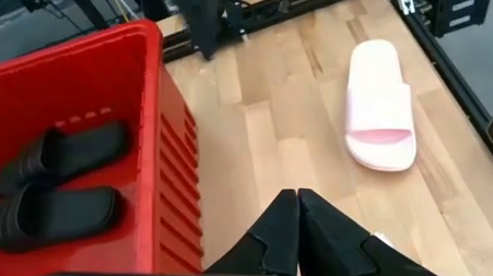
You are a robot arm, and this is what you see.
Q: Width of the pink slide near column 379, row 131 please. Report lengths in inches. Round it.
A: about 3 in
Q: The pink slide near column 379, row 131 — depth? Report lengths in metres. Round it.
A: about 0.51 m
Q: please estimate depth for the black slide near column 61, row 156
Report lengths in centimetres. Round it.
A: about 68 cm
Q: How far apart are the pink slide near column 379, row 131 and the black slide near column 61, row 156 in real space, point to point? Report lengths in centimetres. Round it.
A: about 58 cm
